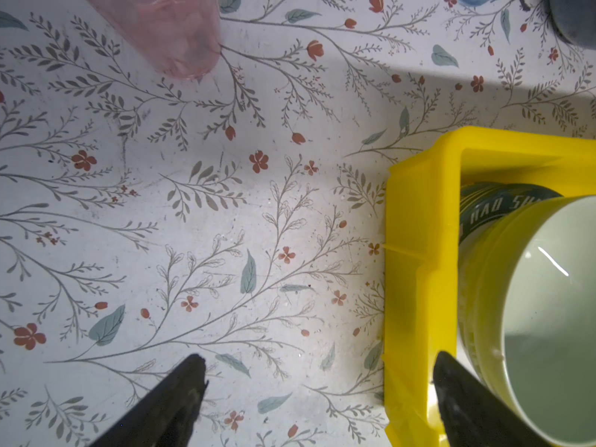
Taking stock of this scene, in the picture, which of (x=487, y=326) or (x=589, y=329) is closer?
(x=487, y=326)

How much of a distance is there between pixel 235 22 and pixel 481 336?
28.7cm

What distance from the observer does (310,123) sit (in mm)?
224

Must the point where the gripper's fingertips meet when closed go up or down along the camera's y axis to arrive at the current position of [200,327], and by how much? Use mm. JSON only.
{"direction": "down", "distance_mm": 30}

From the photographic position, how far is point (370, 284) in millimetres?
236

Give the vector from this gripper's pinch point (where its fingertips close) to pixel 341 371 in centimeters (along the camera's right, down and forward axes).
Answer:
(3.5, 8.0, 14.1)

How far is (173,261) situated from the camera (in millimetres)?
212

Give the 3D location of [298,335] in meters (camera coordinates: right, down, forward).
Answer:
(0.001, 0.094, 0.228)

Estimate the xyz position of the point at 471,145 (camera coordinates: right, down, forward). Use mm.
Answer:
(101, -42, 137)

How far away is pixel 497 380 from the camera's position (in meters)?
0.146

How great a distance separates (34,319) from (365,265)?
26.2 centimetres

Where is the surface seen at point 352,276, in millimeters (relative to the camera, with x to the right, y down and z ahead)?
(52, 46, 233)

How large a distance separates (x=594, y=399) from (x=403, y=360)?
0.438 ft

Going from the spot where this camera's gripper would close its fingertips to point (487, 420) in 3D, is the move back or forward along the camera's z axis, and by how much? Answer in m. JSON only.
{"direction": "back", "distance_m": 0.032}

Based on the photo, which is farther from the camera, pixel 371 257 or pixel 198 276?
pixel 371 257

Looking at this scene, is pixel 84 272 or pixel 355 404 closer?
pixel 84 272

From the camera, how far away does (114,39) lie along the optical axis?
201 millimetres

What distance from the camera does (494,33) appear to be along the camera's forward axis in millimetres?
247

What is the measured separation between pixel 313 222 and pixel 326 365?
0.411 ft

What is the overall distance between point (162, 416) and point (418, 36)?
1.029 feet

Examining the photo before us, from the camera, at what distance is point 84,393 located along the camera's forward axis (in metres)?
0.206

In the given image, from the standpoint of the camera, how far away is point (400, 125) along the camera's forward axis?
9.26 inches

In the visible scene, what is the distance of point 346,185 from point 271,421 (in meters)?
0.210

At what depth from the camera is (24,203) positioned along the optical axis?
0.197 m

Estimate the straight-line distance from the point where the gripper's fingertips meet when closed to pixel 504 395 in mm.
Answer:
139
